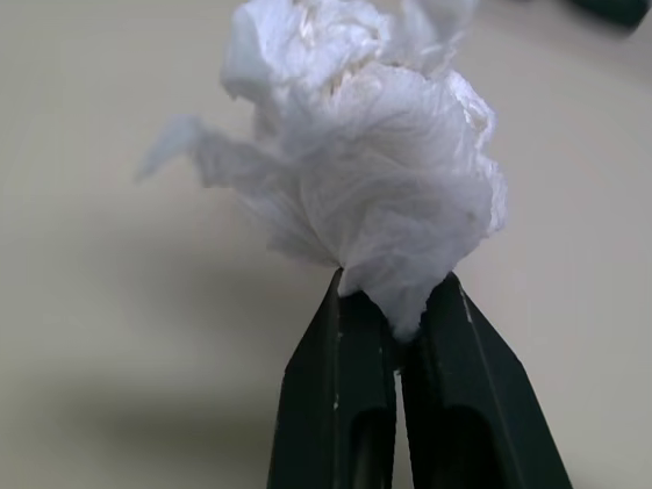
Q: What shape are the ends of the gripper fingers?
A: They are angular and taper toward their tips.
Q: please estimate depth for the surface at (370, 286)
A: The picture puts the surface at (370, 286) at a depth of 6.9 centimetres.
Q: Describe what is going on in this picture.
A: Two dark gripper fingers are pinching a crumpled piece of thin white tissue or paper. Behind it is a plain, pale, blurry surface with soft shadows on the left. Part of a dark object shows in the top right corner.
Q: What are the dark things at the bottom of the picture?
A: The gripper's two fingers
Q: Along the viewing direction, how far away is the crumpled white paper wad at pixel (364, 174)?
A: The picture puts the crumpled white paper wad at pixel (364, 174) at a depth of 7.0 centimetres.
